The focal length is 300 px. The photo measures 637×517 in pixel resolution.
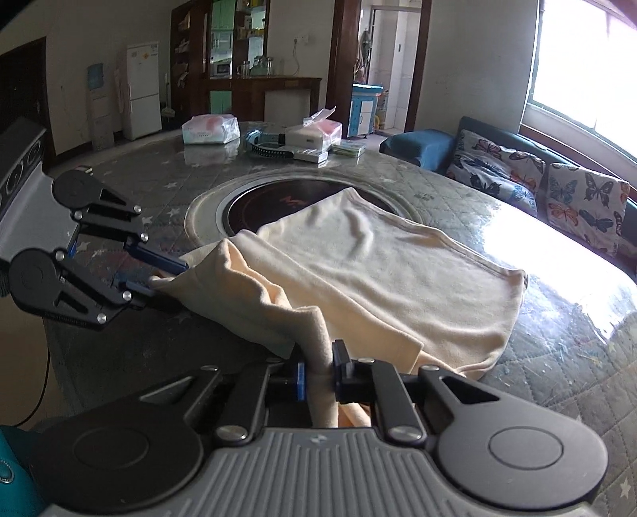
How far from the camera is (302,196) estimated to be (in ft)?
1.415

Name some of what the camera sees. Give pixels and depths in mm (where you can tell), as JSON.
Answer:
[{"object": "white box", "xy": [314, 135], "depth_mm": 560}, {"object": "dark cable", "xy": [45, 382]}, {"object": "dark round hob", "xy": [259, 207], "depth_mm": 399}, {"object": "round table", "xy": [557, 358], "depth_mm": 215}, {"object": "cream garment", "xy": [378, 271], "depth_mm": 297}]

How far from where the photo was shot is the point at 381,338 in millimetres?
197

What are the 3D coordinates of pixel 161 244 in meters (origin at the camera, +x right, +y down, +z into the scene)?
(-0.185, -0.036, 0.311)

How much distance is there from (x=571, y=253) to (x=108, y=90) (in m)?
5.066

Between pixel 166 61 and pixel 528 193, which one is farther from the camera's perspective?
pixel 166 61

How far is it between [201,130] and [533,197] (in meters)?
1.787

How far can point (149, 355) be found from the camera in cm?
19.8

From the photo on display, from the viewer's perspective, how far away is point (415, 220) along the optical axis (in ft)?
1.310

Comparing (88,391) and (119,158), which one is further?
(119,158)

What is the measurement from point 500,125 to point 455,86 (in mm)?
430

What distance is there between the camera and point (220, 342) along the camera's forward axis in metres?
0.216

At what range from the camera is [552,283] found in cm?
31.2

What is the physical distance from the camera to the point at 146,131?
3.445 metres

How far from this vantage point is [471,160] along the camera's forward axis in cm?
155.2

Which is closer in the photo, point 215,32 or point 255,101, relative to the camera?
point 255,101

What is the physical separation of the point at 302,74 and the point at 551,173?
2316mm

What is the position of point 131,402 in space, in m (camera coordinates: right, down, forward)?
(-0.048, 0.032, 0.059)
